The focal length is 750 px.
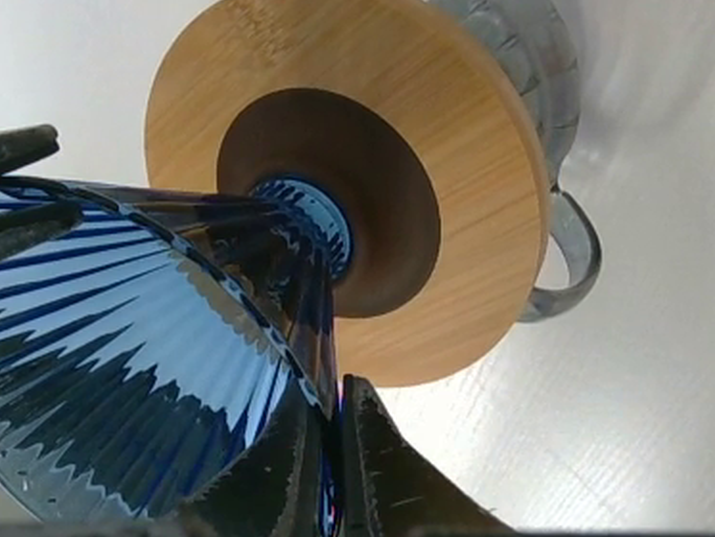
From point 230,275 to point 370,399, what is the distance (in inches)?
1.20

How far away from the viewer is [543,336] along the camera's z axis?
12.74 inches

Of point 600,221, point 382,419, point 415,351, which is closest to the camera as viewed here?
point 382,419

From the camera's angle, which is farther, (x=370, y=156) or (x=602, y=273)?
(x=602, y=273)

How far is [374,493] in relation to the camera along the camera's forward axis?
83mm

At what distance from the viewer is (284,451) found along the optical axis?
97 millimetres

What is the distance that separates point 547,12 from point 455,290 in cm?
11.4

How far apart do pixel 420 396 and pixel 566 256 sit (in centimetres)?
11.4

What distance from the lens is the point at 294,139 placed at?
0.633 feet

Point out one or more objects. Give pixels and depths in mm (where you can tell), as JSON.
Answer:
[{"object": "wooden ring", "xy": [485, 200]}, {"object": "dripper", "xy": [121, 392], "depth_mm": 191}]

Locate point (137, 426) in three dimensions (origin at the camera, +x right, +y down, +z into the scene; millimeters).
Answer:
(-56, 40, 189)

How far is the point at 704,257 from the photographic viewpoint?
10.88 inches

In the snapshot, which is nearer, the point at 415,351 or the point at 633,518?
the point at 415,351

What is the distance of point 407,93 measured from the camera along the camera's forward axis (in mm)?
180

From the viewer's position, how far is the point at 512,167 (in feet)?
0.586

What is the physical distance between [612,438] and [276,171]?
21.7 centimetres

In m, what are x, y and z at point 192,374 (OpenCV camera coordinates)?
(-0.044, 0.029, 0.199)

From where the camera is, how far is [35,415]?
179 millimetres
